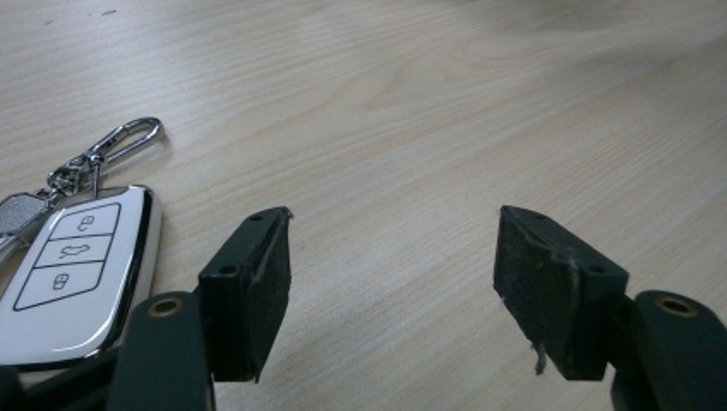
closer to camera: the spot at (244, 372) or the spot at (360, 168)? the spot at (244, 372)
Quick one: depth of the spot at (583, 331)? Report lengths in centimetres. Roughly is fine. 7 centimetres
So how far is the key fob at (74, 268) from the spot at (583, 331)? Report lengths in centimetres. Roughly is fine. 14 centimetres
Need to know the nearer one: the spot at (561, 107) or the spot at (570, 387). the spot at (570, 387)
